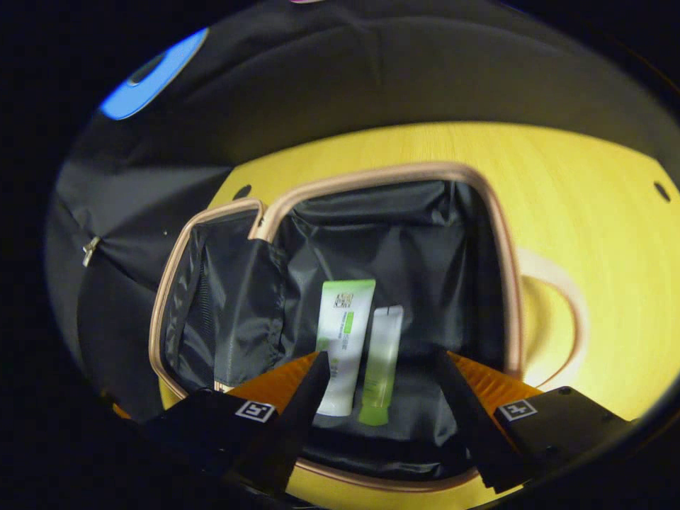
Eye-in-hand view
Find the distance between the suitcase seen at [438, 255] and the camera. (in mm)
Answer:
~199 mm
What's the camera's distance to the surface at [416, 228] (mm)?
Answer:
~219 mm
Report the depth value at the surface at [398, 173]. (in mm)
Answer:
~187 mm
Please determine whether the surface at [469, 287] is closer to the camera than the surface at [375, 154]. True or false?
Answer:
true
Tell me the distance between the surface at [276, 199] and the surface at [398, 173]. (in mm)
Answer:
~135 mm
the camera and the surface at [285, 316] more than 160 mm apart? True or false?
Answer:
true
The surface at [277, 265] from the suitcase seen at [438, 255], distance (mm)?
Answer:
~163 mm
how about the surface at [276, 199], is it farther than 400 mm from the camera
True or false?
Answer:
false
